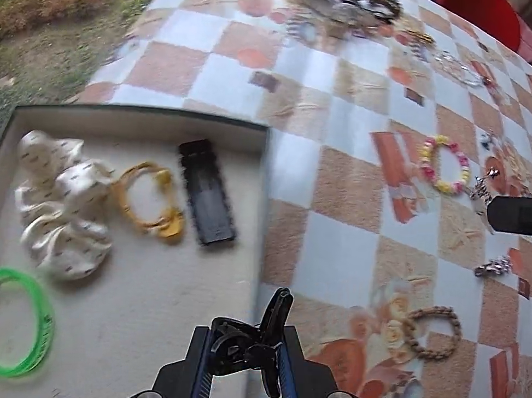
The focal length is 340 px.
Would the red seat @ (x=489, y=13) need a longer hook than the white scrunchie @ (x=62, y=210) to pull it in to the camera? yes
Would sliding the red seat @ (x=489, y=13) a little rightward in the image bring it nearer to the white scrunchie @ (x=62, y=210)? no
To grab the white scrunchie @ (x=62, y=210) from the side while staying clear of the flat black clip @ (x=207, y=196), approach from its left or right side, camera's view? left
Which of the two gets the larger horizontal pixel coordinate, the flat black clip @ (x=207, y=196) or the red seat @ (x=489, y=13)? the red seat
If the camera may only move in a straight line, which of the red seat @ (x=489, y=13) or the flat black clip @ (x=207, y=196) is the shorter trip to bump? the flat black clip
